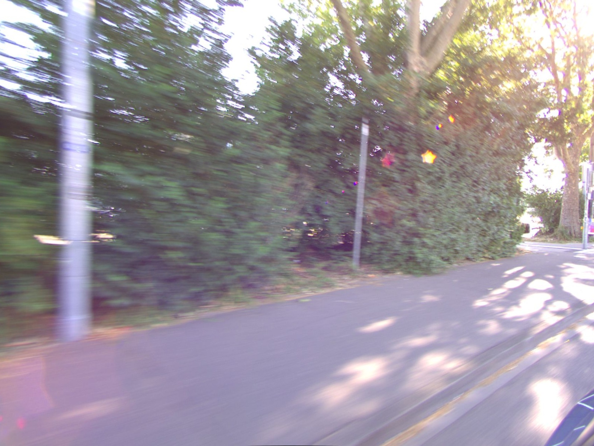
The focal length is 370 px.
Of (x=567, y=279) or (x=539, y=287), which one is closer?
(x=539, y=287)

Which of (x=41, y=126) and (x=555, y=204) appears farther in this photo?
(x=555, y=204)

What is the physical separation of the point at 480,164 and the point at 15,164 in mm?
9291

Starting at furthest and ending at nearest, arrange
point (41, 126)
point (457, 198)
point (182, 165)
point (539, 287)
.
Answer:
point (457, 198) > point (539, 287) > point (182, 165) > point (41, 126)

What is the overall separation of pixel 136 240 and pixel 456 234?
7.25 metres

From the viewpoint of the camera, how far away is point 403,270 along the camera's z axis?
771cm

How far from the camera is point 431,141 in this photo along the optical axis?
321 inches

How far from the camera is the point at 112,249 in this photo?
14.1 feet

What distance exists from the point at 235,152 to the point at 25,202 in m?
2.41

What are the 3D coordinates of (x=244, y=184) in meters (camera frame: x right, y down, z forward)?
(-0.74, -0.52, 5.10)

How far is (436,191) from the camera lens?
8370 millimetres

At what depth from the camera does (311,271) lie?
663 cm

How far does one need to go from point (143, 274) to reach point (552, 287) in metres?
6.88

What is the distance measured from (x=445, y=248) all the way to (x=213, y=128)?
6.73 meters

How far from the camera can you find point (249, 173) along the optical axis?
5.62 m

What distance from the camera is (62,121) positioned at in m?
4.47

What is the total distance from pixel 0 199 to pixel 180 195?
2.30m

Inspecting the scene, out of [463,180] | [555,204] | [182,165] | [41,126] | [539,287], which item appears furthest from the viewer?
[555,204]

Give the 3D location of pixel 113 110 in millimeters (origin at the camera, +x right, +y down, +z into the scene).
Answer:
(-2089, -1236, 4163)

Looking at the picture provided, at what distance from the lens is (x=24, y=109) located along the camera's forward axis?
455cm

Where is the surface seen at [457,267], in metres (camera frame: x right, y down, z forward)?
(3.64, 0.96, 8.45)

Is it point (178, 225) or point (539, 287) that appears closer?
point (178, 225)

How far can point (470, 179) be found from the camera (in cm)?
918
